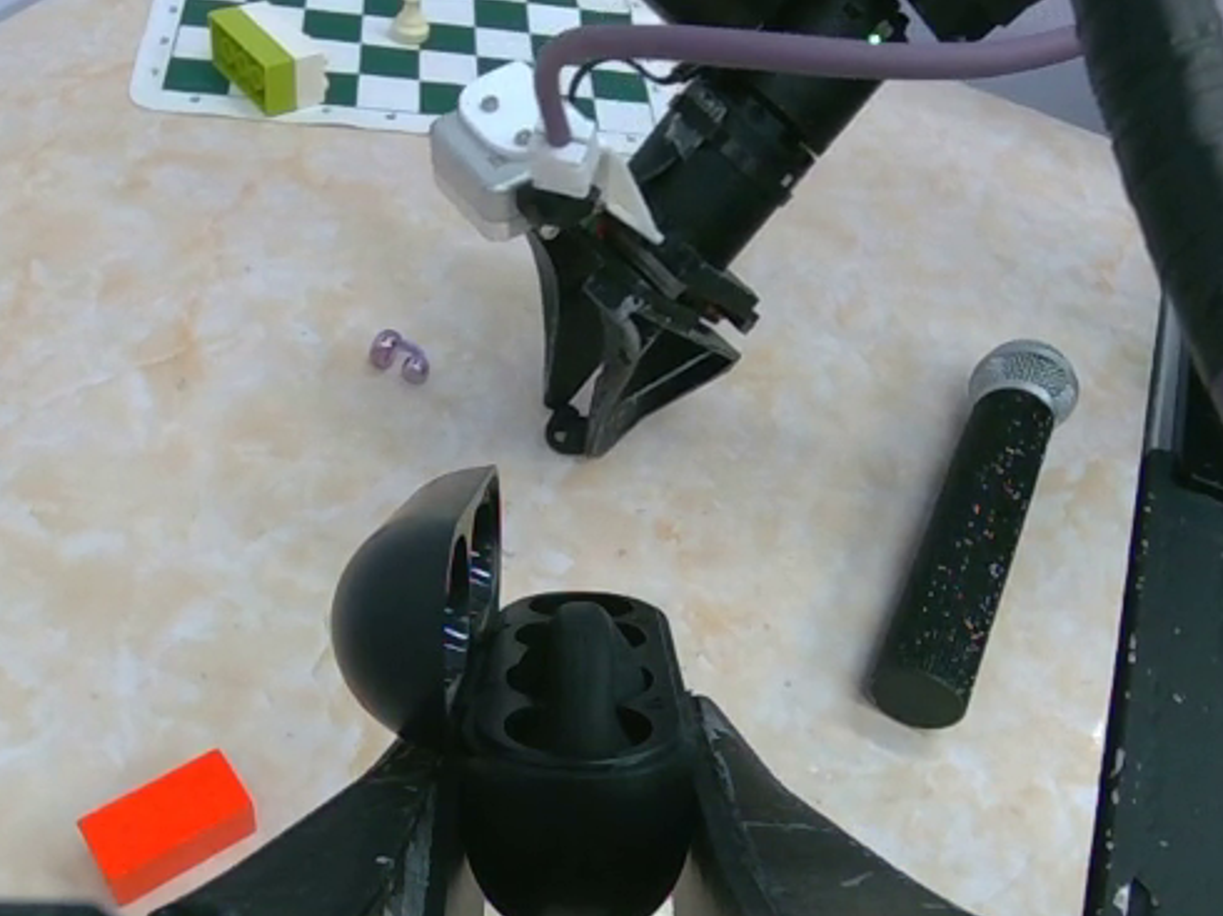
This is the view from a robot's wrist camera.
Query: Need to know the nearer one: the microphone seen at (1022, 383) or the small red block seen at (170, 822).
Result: Going with the small red block.
